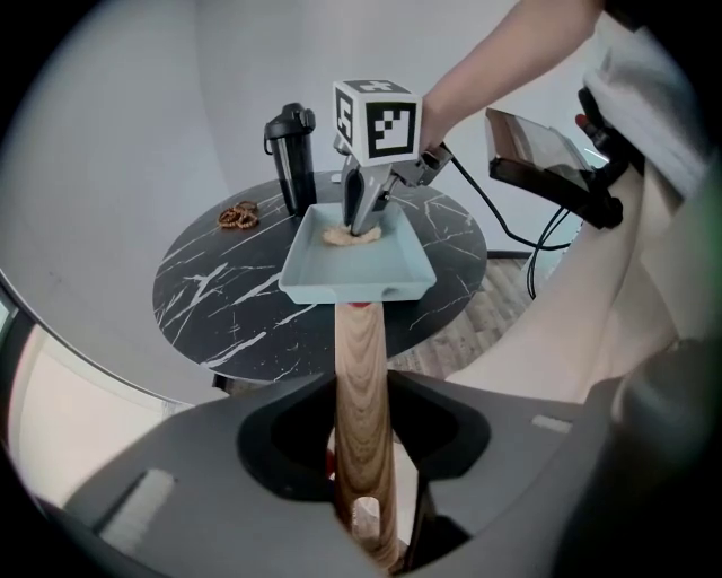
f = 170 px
Pixel (357, 220) is at a depth of 237mm.
The depth of pixel (463, 226) is 316mm.
Pixel (480, 216) has a depth from the camera of 1027mm.
As far as I can tell, pixel (246, 359) is 144mm from the camera.
The camera is separated from pixel (236, 270) by 229mm.
Comparing pixel (494, 183) with pixel (301, 158), the nearer to the camera is pixel (301, 158).
In the real scene, pixel (463, 226) and pixel (494, 183) are separated by 1016mm, point to point.
